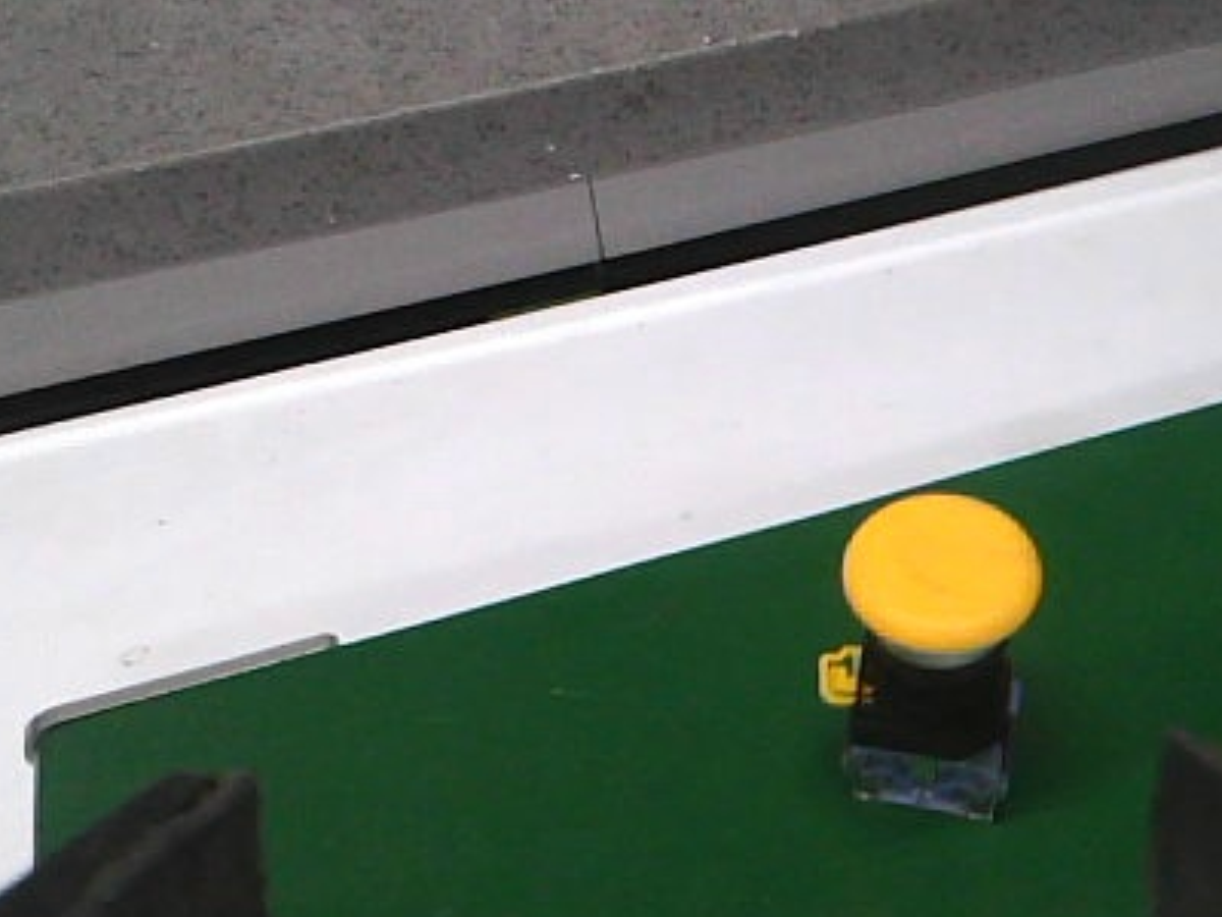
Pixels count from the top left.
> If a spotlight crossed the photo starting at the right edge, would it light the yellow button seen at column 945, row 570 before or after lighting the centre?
before
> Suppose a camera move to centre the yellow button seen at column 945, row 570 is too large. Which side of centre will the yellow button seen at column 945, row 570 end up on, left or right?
left
